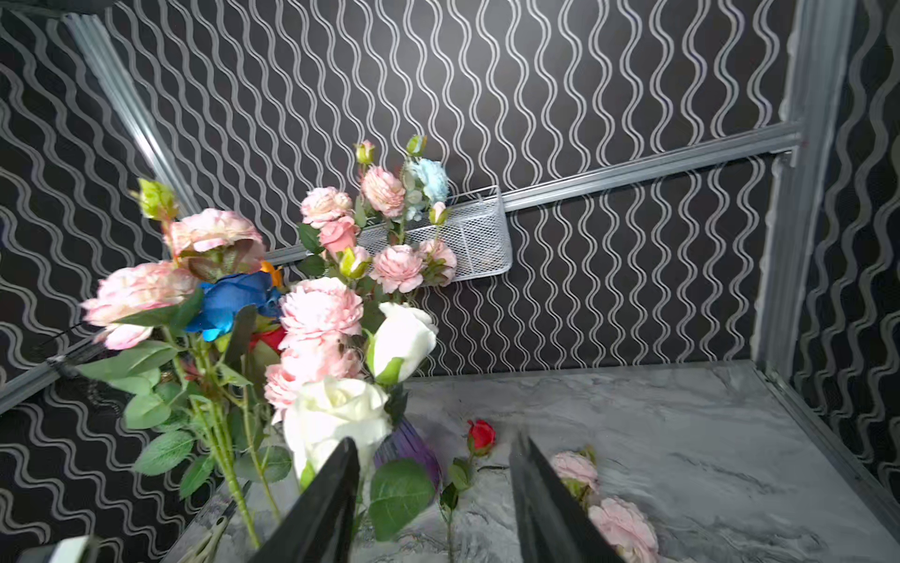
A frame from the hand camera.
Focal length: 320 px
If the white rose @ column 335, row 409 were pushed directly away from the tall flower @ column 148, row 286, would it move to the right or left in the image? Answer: Right.
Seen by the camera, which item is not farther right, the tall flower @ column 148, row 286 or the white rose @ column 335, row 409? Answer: The tall flower.
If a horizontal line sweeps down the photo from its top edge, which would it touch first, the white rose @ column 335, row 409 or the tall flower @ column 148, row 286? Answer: The tall flower.
